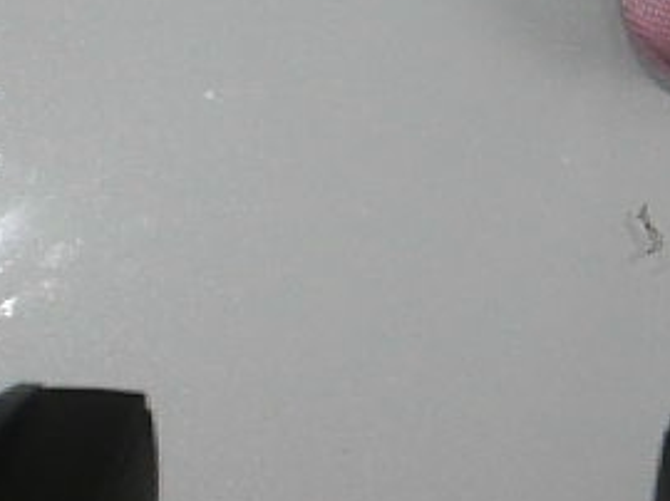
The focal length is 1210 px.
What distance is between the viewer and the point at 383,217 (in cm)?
39.0

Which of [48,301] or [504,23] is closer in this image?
[48,301]

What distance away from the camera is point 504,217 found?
389mm

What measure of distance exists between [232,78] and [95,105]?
46 millimetres

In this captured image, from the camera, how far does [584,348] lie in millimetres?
369

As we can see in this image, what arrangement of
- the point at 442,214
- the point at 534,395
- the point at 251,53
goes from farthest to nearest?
the point at 251,53 > the point at 442,214 > the point at 534,395

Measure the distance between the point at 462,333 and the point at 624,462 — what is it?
0.200 ft

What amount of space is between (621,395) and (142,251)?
0.154 metres

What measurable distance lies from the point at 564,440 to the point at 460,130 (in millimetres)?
110

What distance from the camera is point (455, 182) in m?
0.395

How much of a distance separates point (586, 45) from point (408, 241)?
9.9 centimetres

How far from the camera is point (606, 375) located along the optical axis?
14.35 inches

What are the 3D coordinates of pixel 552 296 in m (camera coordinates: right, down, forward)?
(0.068, 0.014, 0.376)

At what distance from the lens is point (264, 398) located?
364mm

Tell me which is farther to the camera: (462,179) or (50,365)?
(462,179)

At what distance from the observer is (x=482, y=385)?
364 millimetres

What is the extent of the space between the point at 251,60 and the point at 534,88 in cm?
9.7

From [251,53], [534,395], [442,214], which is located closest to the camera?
[534,395]

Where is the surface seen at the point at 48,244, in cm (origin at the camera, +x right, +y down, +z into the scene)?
(-8.9, -0.2, 38.7)

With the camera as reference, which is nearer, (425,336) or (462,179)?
(425,336)

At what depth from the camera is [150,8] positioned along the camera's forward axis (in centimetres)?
42.7

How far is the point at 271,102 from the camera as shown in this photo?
1.343 ft

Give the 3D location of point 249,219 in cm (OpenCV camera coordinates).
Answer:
(-2.7, -1.0, 39.0)
